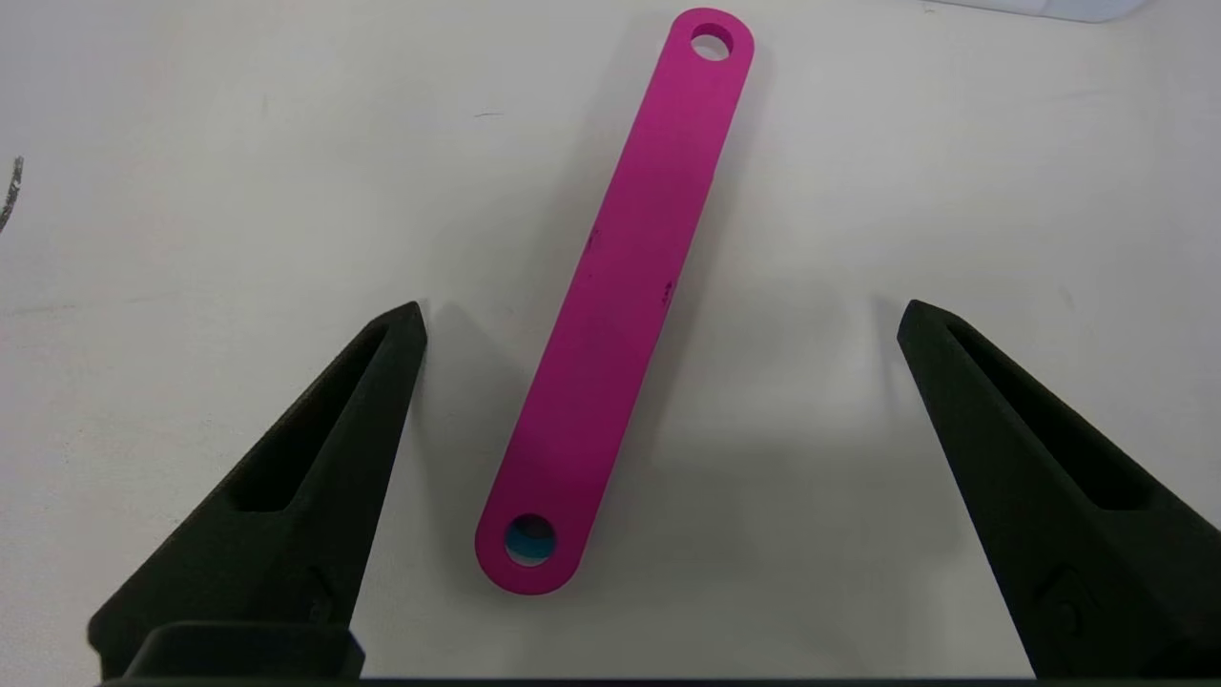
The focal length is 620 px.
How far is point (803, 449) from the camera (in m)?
0.135
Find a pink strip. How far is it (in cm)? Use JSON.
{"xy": [561, 451], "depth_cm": 11.8}
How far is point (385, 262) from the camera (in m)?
0.139
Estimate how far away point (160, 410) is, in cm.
12.7
